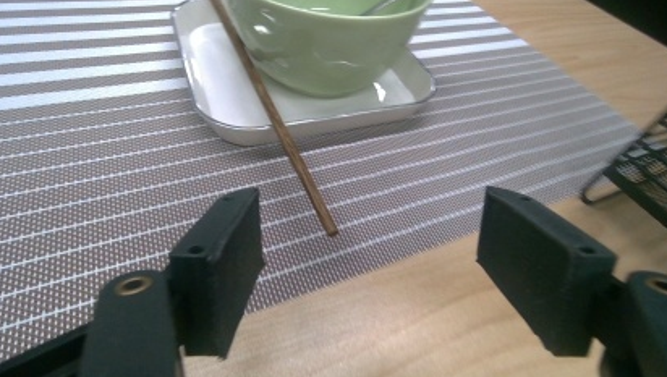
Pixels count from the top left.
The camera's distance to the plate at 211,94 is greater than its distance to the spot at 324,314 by 7.1 centimetres.
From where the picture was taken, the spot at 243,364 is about 12.9 centimetres away.
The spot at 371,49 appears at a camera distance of 18.5 centimetres.
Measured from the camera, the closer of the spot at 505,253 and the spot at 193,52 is the spot at 505,253.
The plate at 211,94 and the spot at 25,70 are 11.1 centimetres apart.
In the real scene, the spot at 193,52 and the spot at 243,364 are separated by 20.4 centimetres, point to point.
